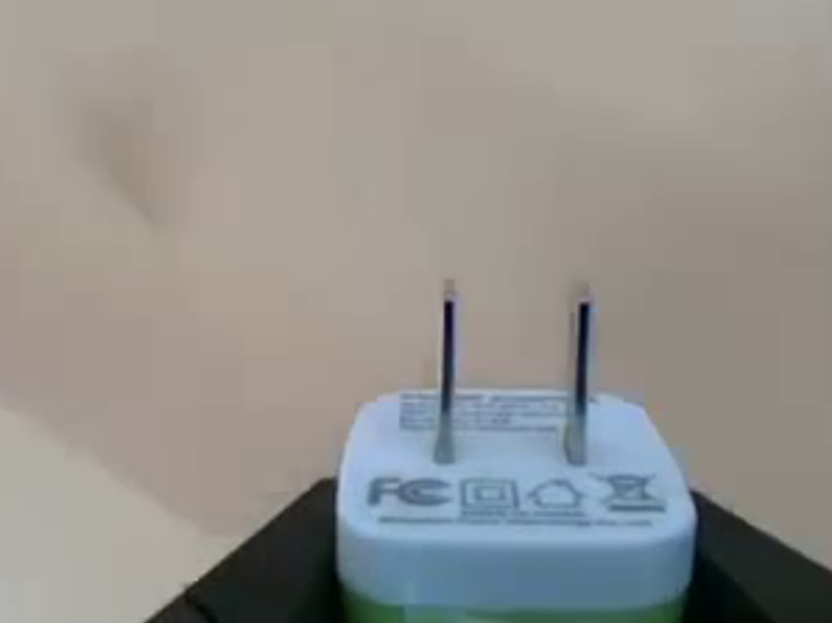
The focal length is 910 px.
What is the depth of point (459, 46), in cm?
14.6
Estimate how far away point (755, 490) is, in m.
0.14
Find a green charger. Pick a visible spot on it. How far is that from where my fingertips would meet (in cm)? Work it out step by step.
Where the fingertips would meet: at (505, 518), depth ~ 10.9 cm
Green charger: at (512, 599), depth ~ 7.6 cm
Ahead = object depth - fingertip depth = 7.6 - 10.9 = -3.3 cm
Right of the fingertips ~ -0.3 cm
Down from the fingertips ~ 0.1 cm
Total distance = sqrt(ahead**2 + right**2 + down**2) = sqrt((-3.3)**2 + (-0.3)**2 + 0.1**2) = 3.3 cm
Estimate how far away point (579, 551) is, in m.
0.07
